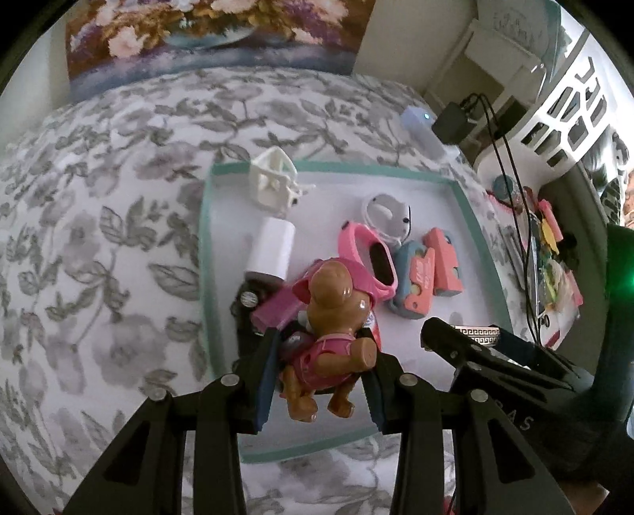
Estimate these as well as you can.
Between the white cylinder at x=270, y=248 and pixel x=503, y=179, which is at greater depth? pixel x=503, y=179
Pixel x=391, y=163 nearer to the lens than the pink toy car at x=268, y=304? no
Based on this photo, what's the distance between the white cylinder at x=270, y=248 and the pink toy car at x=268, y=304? 37 millimeters
